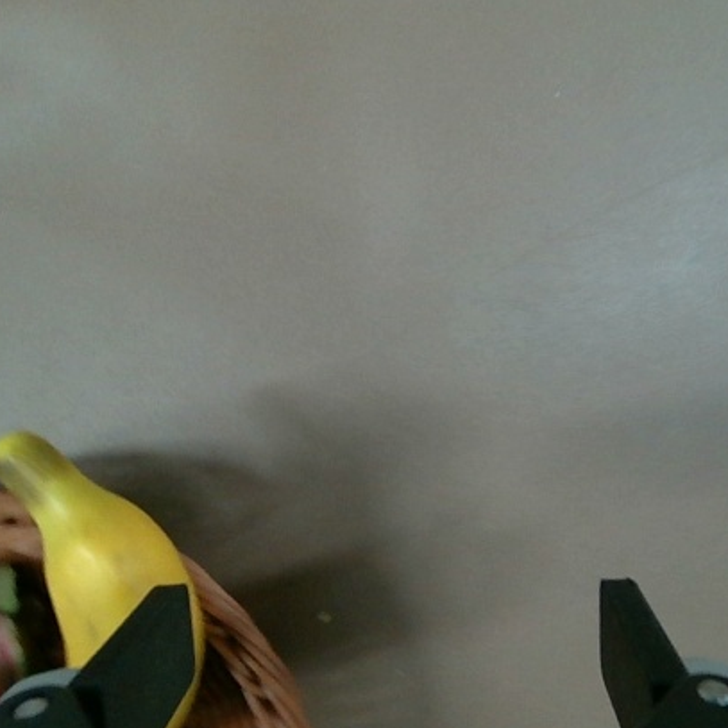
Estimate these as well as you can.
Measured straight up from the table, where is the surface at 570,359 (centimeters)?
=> about 0.0 centimeters
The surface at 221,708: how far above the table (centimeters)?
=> about 4.0 centimeters
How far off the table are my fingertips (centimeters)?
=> about 14.6 centimeters
